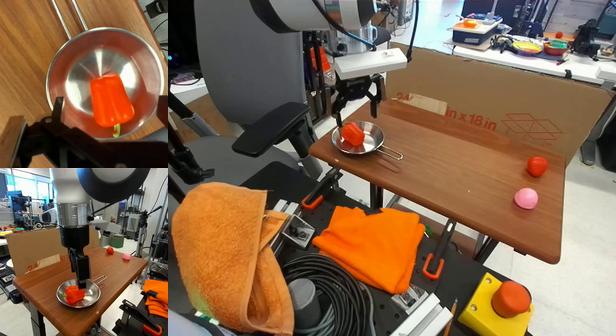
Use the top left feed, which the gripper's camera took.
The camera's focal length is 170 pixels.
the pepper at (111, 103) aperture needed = 4.4 centimetres
